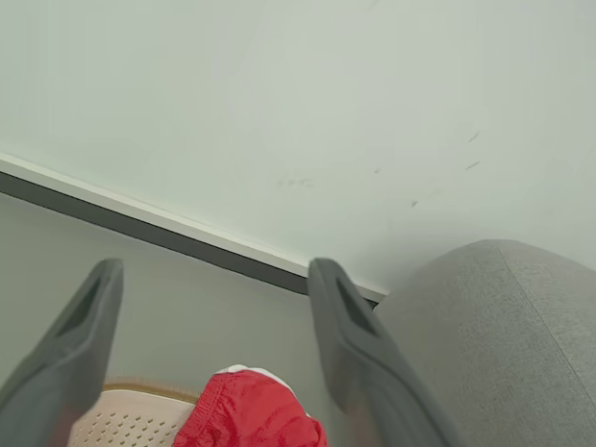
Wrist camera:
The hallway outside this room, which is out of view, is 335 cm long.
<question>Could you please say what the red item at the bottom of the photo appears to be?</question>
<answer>It appears to be a bunched-up piece of fabric, possibly a garment.</answer>
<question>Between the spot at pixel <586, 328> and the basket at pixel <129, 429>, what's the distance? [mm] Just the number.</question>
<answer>503</answer>
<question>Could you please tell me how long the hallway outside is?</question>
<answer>335 cm</answer>
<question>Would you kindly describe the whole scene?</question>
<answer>The view looks down past two grey gripper fingers at a grey floor beside a pale wall with a baseboard. A rounded grey upholstered piece sits on the right, and a bunched red cloth with a white edge lies at the bottom next to a beige item with small holes.</answer>
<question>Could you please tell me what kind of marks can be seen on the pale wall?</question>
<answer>Small dark scuff marks</answer>
